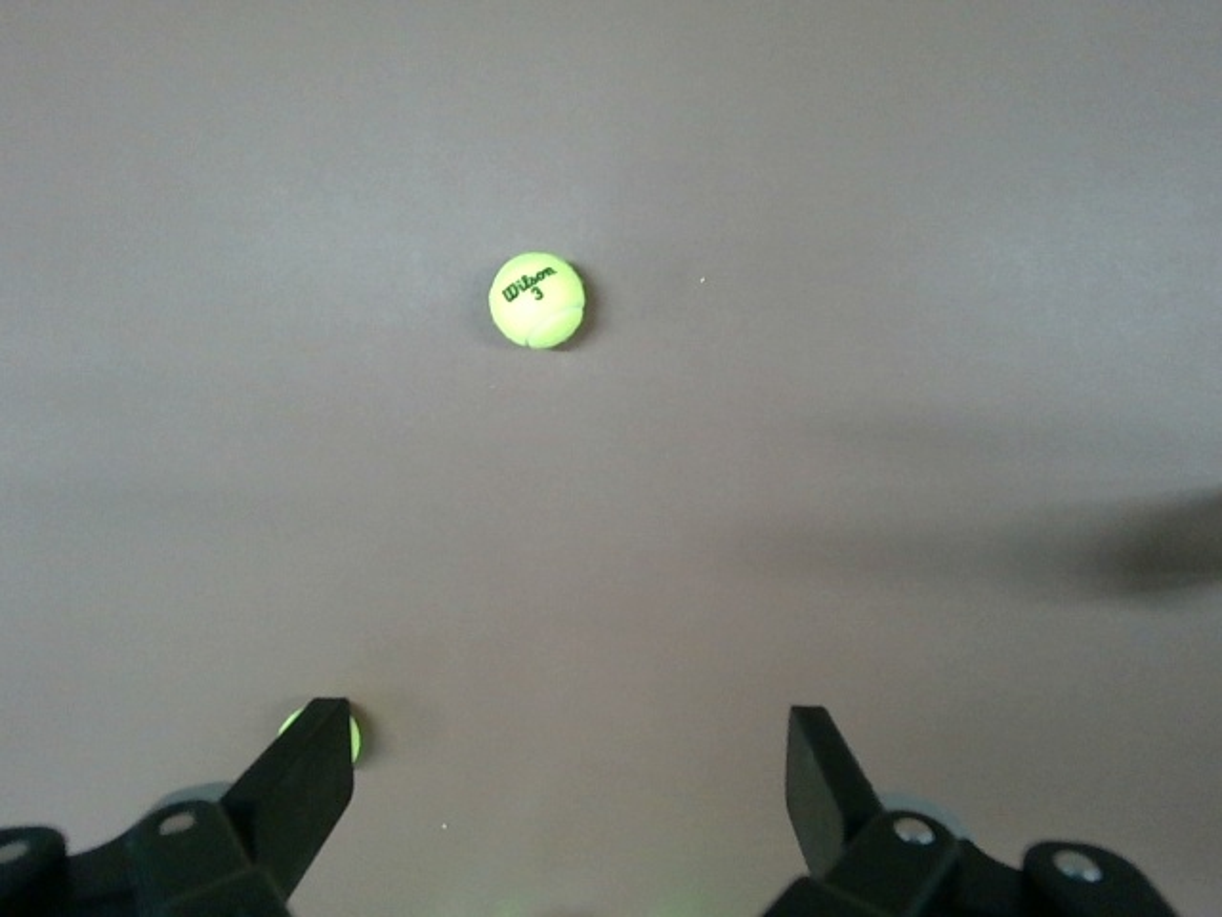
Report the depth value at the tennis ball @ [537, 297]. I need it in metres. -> The tennis ball @ [537, 297] is at a depth of 0.515 m.
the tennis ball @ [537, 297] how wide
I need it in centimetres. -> The breadth of the tennis ball @ [537, 297] is about 6.7 cm.
